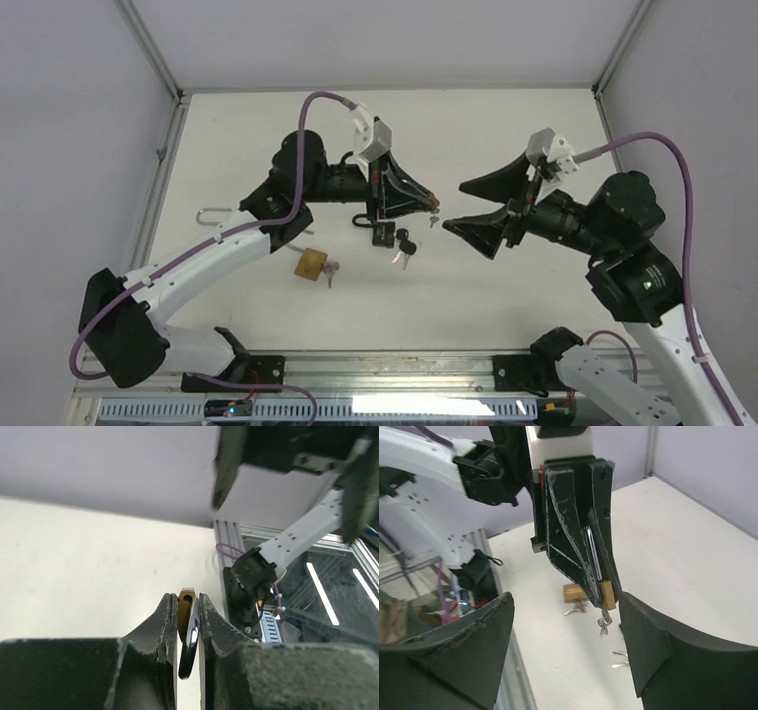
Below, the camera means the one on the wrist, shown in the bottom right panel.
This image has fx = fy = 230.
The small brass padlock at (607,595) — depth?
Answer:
20.0 cm
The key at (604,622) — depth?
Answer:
21.9 cm
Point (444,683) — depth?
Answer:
6.5 cm
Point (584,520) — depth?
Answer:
21.8 cm
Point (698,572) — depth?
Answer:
59.2 cm
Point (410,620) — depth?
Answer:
89.2 cm
